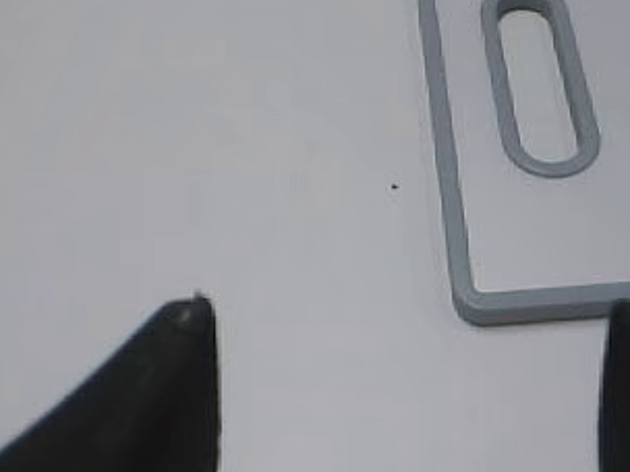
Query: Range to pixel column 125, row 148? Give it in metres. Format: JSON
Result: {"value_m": 0.437}
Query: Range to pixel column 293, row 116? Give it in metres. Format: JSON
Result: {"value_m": 0.438}
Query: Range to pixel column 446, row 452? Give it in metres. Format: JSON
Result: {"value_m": 0.353}
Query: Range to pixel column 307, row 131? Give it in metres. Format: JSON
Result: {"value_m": 0.432}
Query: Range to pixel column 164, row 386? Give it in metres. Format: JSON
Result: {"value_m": 0.100}
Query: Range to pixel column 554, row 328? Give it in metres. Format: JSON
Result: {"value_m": 0.373}
